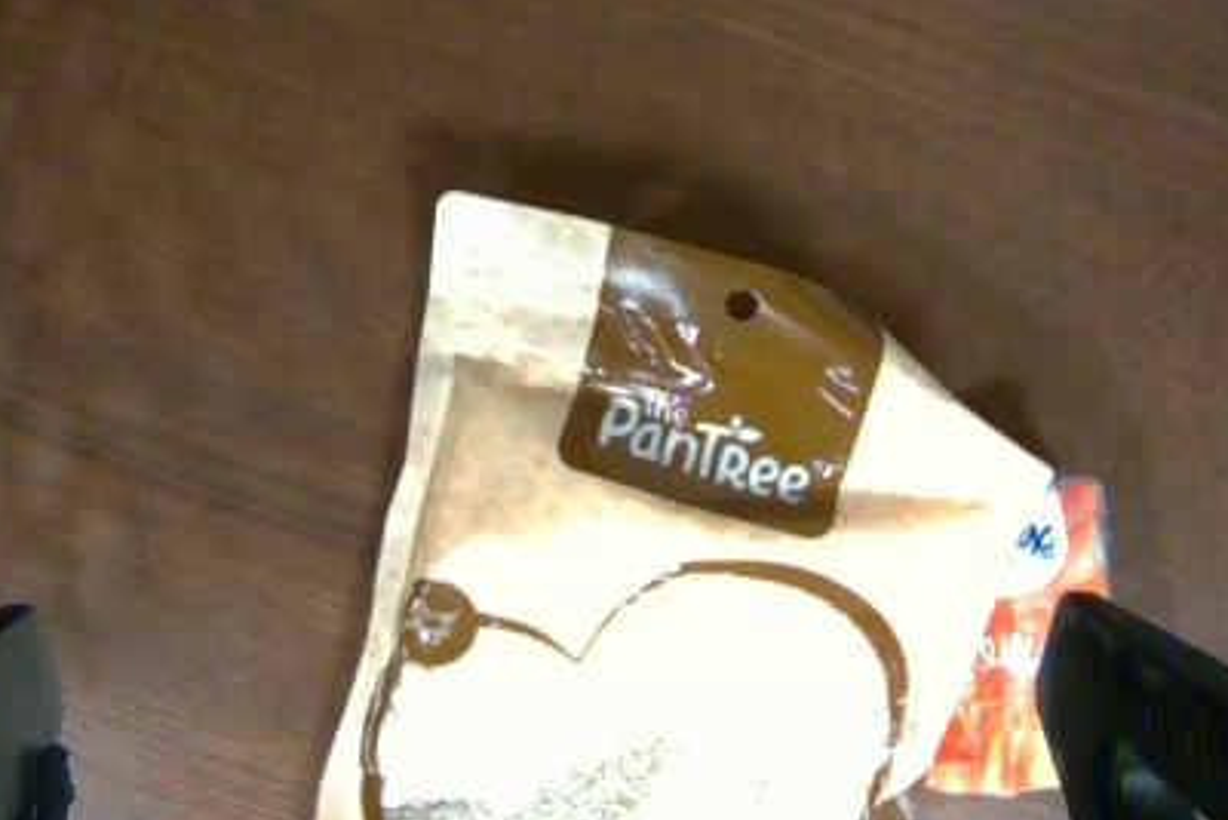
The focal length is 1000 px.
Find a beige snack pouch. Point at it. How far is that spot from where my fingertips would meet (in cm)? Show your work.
Where the fingertips would meet: pixel (545, 657), depth ≈ 9.5 cm
Beige snack pouch: pixel (707, 511), depth ≈ 24.5 cm
Forward = object depth - fingertip depth = 24.5 - 9.5 = 15.0 cm
Right of the fingertips ≈ 3.8 cm
Down from the fingertips ≈ 1.7 cm
Total distance = √(forward² + right² + down²) = √(15.0² + 3.8² + 1.7²) = 15.6 cm
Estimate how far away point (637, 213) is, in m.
0.273
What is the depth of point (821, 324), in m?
0.236
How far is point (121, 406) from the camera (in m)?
0.275
